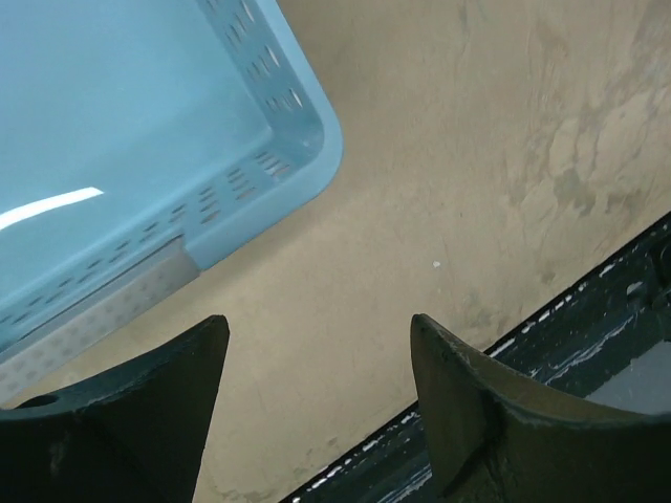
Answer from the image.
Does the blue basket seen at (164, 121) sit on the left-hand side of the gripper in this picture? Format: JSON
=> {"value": true}
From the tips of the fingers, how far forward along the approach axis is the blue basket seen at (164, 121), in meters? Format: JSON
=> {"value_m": 0.124}
